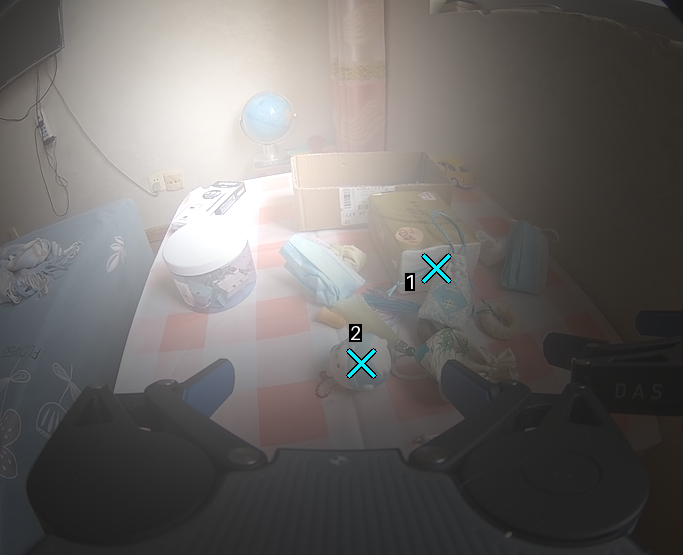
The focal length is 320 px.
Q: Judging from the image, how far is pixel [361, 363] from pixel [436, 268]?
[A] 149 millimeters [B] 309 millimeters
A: [A]
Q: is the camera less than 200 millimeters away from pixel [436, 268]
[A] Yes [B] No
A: [B]
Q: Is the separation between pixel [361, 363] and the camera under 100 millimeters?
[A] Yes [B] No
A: [B]
